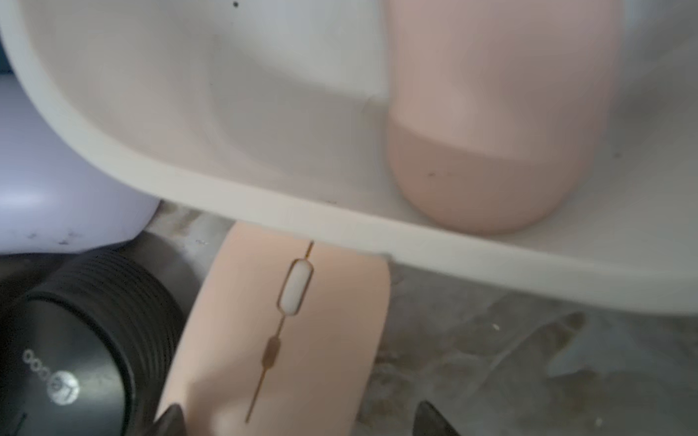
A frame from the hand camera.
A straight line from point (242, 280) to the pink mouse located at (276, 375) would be three centimetres long.
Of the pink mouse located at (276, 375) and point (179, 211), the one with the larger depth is point (179, 211).
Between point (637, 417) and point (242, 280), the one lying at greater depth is point (637, 417).
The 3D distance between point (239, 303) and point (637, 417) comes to thirteen centimetres.
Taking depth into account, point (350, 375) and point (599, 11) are ten centimetres apart.
